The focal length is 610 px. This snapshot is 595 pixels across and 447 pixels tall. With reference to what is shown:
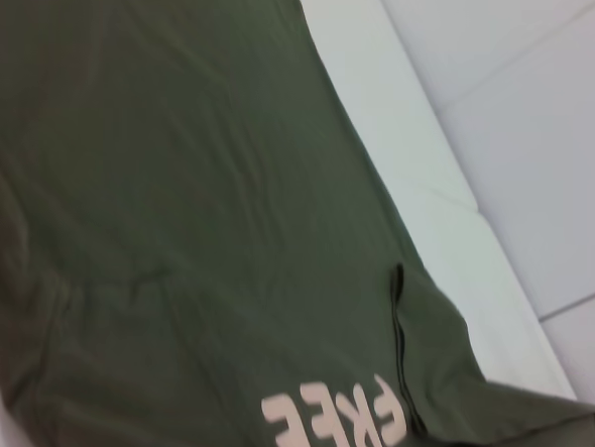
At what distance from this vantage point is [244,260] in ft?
1.345

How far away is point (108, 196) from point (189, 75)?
0.171m

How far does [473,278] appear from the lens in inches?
30.91

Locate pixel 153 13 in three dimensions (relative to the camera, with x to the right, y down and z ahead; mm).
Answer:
(-112, -164, 483)

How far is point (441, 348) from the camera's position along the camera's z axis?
0.568 meters

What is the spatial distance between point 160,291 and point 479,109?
33.58 inches

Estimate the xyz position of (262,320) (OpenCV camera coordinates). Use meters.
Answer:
(-0.022, 0.062, 0.392)

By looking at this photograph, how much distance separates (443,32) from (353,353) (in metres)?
0.827

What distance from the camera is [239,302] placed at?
0.383 metres

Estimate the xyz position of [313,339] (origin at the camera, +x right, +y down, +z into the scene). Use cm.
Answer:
(1.1, 8.1, 42.6)

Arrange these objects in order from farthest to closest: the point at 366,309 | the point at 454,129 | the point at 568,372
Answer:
the point at 454,129, the point at 568,372, the point at 366,309

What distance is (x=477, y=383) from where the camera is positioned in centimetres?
55.8

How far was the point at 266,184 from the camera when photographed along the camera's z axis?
0.487m

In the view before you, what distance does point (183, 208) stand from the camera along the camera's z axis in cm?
38.7

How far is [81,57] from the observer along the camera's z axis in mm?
384

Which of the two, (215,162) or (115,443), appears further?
(215,162)

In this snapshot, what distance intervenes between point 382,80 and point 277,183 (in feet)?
1.592

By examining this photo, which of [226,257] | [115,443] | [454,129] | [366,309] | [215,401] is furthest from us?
[454,129]

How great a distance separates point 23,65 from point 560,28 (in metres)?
0.902

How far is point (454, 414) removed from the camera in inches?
20.78

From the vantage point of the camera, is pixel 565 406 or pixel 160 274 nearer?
pixel 160 274

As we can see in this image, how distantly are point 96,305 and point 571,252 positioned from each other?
817mm

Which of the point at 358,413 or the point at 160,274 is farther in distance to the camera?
the point at 358,413
